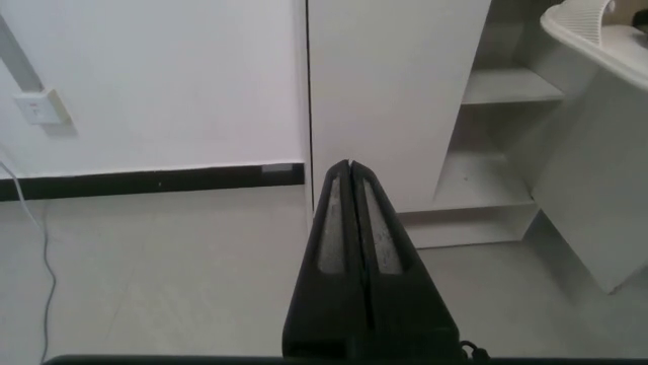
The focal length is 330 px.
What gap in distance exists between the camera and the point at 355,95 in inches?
21.84

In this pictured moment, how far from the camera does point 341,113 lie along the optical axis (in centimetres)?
57.2

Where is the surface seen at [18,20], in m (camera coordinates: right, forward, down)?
(-0.635, 0.691, -0.350)

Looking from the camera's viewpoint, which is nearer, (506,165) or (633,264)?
(633,264)

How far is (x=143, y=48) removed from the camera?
74.7 centimetres

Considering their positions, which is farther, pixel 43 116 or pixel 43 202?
pixel 43 202

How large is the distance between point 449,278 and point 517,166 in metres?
0.339

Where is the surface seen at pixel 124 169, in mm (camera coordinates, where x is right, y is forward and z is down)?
(-558, 932, -48)

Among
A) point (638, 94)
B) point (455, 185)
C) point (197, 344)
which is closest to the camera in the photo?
point (638, 94)

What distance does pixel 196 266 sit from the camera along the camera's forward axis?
2.669 ft

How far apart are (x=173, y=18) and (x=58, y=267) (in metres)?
0.660

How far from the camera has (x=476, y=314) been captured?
2.425 feet

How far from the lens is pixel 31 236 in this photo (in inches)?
34.18

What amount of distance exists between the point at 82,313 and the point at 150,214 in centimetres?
29.1

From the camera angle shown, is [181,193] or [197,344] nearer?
[197,344]

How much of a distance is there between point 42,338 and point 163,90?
602 mm

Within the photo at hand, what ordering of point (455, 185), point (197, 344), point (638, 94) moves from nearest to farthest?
point (638, 94)
point (197, 344)
point (455, 185)

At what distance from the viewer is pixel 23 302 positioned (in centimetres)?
74.2

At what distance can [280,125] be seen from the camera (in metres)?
0.900

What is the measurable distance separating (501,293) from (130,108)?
1.025 metres

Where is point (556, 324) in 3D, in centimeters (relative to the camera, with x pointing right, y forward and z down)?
(53.2, 72.7, 31.0)

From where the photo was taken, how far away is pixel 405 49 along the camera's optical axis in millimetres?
515

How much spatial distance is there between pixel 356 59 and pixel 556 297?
0.741m
